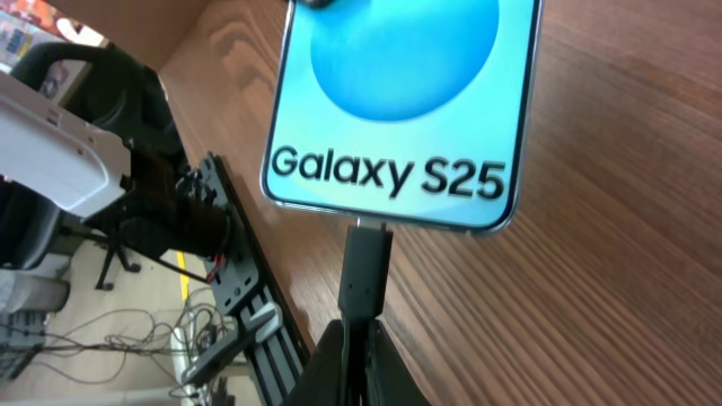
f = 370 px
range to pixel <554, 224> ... 26.1 cm.
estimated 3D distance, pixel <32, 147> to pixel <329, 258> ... 24.8 cm.
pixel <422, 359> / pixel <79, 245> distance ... 295.7 cm.
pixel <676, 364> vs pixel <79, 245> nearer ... Pixel <676, 364>.
